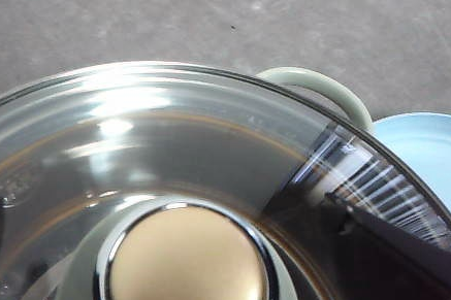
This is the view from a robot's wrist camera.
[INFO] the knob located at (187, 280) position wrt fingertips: Right by 0.2 inches; down by 0.4 inches; back by 0.7 inches.
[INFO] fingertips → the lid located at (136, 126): 3.5 inches.
